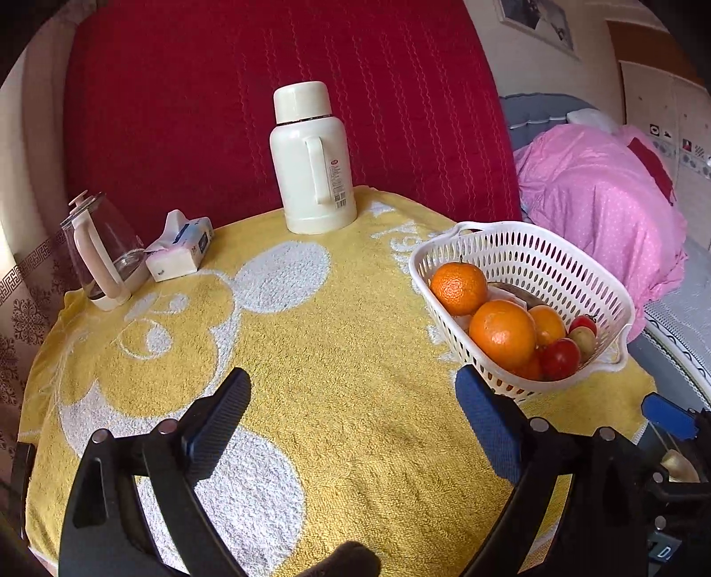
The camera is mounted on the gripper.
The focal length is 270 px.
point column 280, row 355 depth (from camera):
23.7 centimeters.
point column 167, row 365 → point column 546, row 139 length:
166.0 centimeters.
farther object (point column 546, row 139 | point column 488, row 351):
Point column 546, row 139.
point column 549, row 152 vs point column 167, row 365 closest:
Point column 167, row 365.
